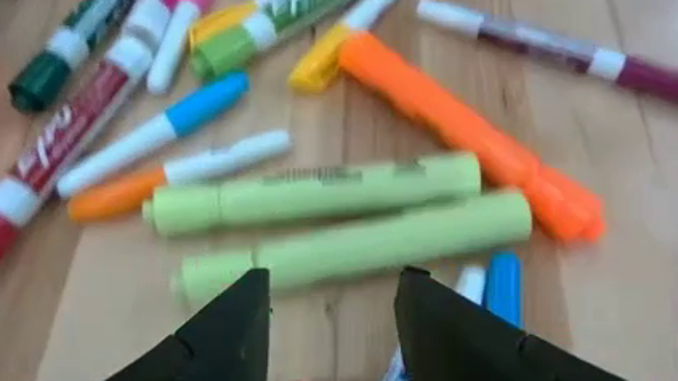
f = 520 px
Relative move from jaws to the pink plastic Sharpie highlighter @ (632, 72)? Tell me briefly. -> 13.0 centimeters to the right, 3.4 centimeters up and 12.0 centimeters forward in the gripper frame.
How far is the orange marker @ (565, 205) from the end of the gripper fingers? Tell me briefly. -> My estimate: 10.7 centimeters.
How far ahead of the fingertips is the pale green marker @ (297, 194), measured along the gripper's pointing direction? Tell me briefly. -> Around 7.6 centimeters forward.
My fingers vs the pale green marker @ (297, 194): how far apart, left to right? Tell me briefly. -> Close to 0.7 centimeters to the left.
